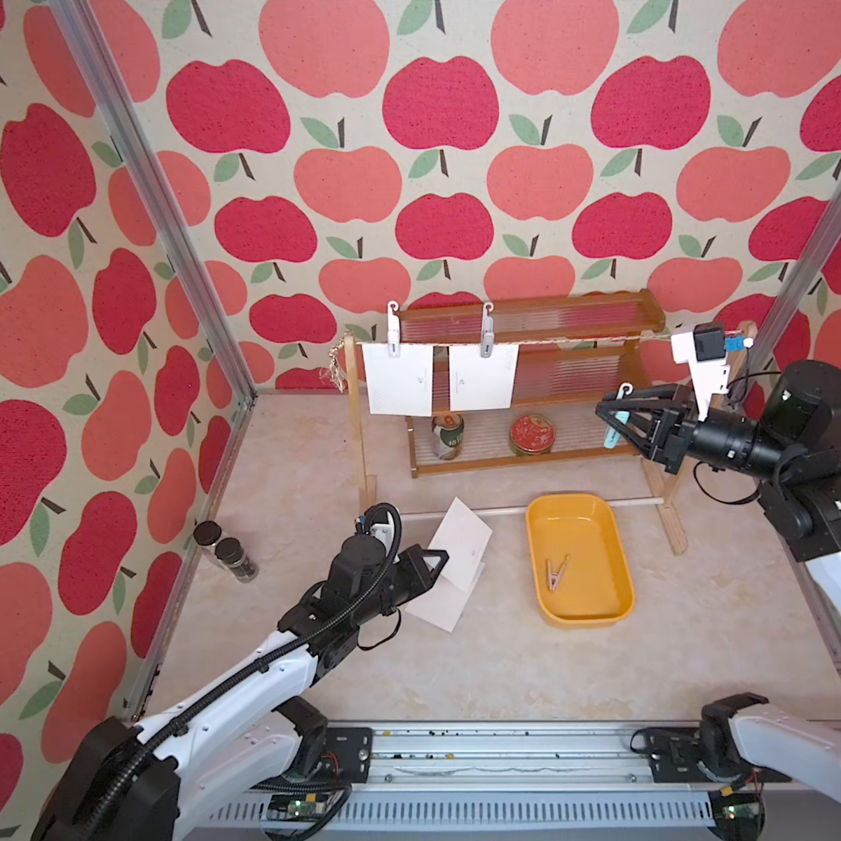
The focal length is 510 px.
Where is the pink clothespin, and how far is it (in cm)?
(552, 579), 91.5 cm
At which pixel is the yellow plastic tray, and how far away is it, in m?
(581, 569), 0.933 m
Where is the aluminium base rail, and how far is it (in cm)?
(425, 773), 74.2 cm
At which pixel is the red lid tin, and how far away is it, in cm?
(530, 434), 110.2 cm
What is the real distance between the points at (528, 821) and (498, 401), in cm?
59.3
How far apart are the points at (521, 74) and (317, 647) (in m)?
0.87
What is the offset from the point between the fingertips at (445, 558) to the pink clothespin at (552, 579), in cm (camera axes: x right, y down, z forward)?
18.8, 6.0, 9.1
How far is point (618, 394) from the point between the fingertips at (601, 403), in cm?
2.1
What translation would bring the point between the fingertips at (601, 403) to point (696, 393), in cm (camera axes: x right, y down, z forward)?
7.4, -0.4, -7.6
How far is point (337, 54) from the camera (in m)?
0.77
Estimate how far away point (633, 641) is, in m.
0.86
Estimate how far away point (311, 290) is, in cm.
106.5
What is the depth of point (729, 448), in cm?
51.2
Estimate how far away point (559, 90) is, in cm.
81.5
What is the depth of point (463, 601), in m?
0.90
